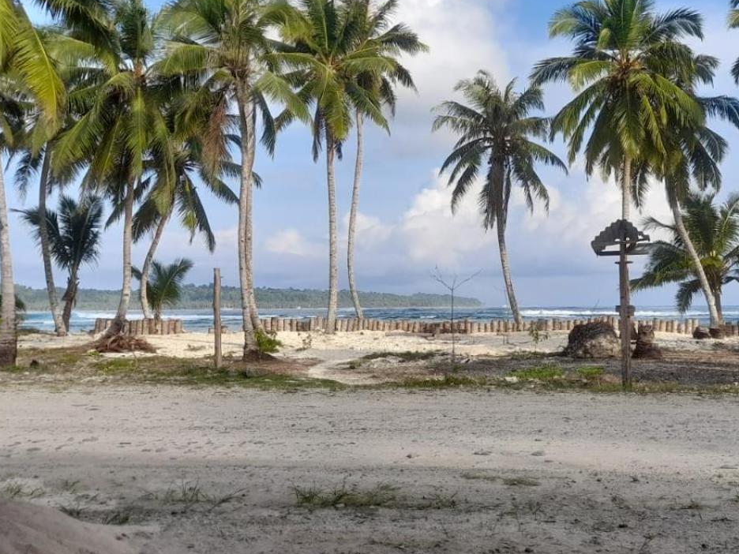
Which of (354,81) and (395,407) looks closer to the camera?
(395,407)

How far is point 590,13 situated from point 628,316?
1731 centimetres

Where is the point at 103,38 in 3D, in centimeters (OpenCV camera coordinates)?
(-599, -543, 2036)

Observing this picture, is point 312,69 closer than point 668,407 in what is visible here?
No

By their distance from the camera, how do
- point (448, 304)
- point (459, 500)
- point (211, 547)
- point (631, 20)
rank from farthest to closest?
point (631, 20) → point (448, 304) → point (459, 500) → point (211, 547)

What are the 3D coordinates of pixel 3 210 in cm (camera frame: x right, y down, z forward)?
(-781, -145, 1962)

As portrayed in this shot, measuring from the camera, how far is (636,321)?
3050 centimetres

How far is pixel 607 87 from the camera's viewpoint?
2694 cm

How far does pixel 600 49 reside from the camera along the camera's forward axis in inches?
1056

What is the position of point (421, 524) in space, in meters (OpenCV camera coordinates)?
(0.31, 1.46, 5.15)

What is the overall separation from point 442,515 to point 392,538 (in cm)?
58

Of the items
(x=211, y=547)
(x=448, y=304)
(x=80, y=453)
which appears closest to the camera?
(x=211, y=547)

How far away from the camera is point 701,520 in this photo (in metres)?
4.98

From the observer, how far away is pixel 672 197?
98.0 ft

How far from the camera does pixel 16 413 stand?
35.4 feet

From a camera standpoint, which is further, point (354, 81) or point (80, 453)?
point (354, 81)

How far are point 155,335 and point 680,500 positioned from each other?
27261mm

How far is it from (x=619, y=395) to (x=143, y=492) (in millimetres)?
7014

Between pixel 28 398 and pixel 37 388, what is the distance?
137 cm

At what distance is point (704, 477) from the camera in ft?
20.0

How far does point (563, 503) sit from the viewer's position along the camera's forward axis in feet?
18.1

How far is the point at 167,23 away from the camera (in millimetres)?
21746

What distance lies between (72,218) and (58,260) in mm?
1977
